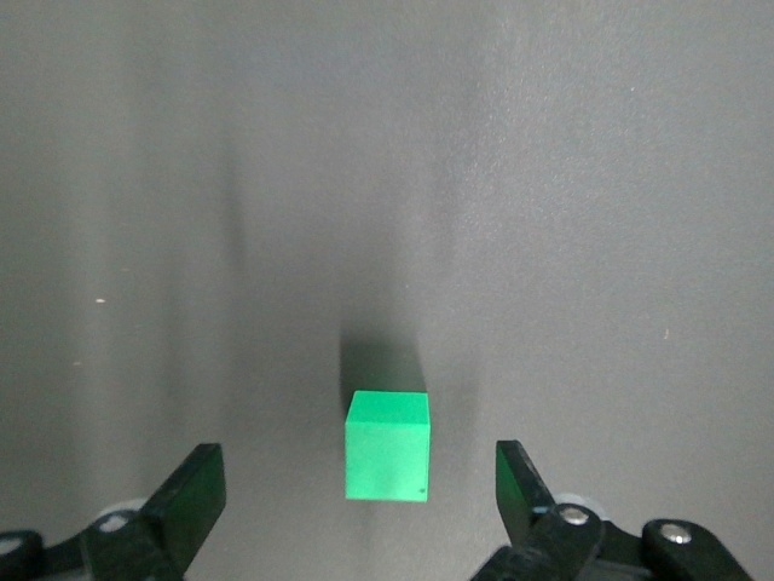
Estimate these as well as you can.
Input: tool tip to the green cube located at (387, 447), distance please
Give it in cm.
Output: About 3.2 cm from the green cube located at (387, 447).
